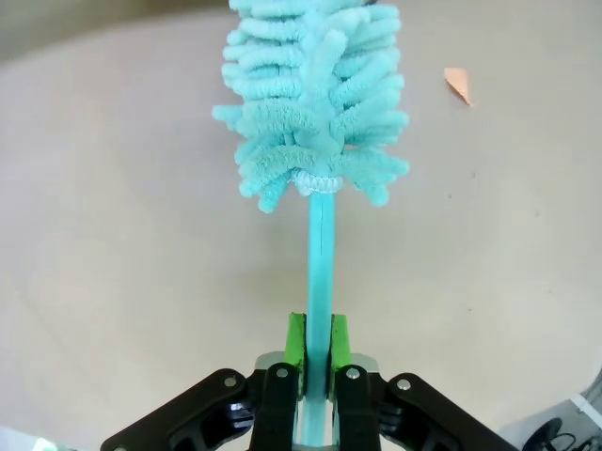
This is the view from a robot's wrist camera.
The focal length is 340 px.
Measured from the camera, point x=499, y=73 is 22 cm away.
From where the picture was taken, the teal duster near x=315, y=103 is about 11 cm away.
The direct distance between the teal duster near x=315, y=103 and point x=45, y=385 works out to 37 cm.
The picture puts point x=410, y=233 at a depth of 24 cm.
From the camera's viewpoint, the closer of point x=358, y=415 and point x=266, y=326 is point x=358, y=415.
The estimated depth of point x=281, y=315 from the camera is 25 cm.
